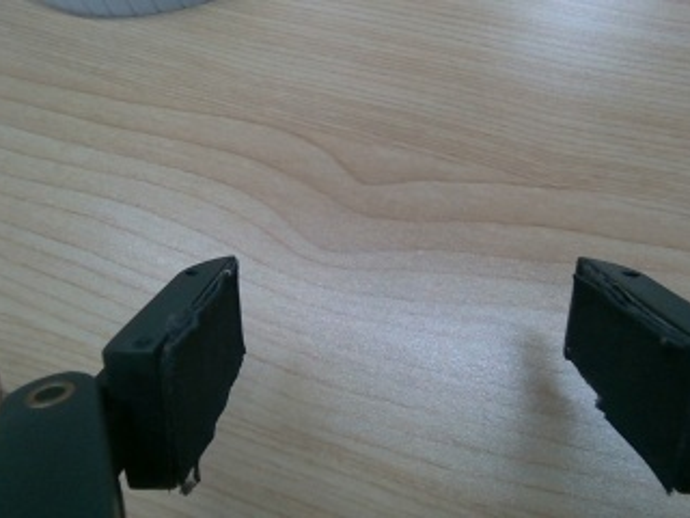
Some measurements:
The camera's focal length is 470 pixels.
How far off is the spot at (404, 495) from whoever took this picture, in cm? about 10.7 centimeters
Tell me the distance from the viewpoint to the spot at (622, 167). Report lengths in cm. about 13.4 centimeters
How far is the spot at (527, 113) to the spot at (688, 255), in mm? about 62 millimeters
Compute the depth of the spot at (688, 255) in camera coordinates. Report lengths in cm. about 12.1 centimeters
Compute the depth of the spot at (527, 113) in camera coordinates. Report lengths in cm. about 14.7 centimeters
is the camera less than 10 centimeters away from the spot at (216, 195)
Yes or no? no
